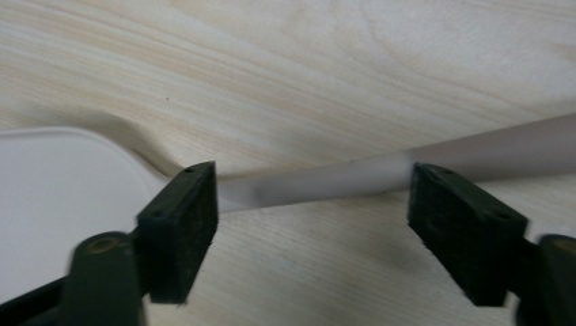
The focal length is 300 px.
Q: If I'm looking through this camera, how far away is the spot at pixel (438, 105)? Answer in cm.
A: 11.5 centimetres.
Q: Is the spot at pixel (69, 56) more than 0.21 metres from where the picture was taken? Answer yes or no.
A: No.
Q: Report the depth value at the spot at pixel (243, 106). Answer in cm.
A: 13.2 centimetres.
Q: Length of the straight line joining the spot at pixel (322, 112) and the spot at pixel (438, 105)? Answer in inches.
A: 1.8 inches.
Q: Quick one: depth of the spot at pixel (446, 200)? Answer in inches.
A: 3.0 inches.
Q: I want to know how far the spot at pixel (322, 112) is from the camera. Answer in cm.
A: 12.5 centimetres.
